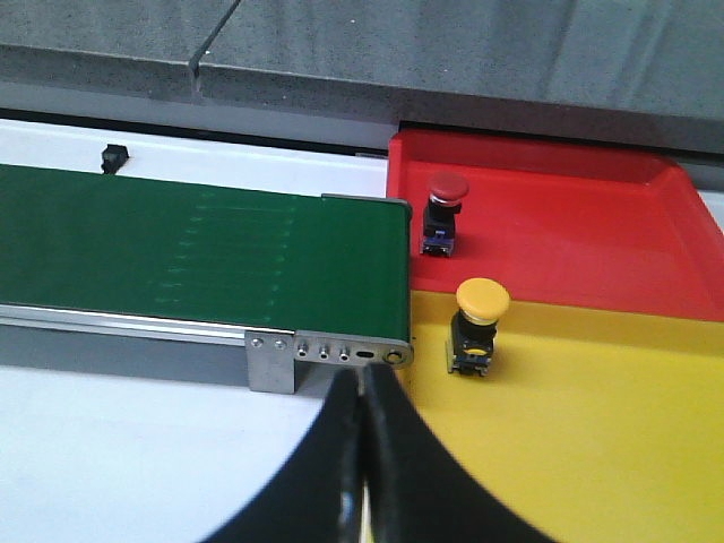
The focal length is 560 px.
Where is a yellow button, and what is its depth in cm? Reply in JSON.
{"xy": [483, 299], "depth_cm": 39.2}
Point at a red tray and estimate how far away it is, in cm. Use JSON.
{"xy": [574, 225], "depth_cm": 57.9}
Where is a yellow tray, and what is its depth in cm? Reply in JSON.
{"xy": [592, 427], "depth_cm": 40.7}
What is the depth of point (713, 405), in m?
0.43
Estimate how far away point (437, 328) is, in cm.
46.7
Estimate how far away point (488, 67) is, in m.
0.63
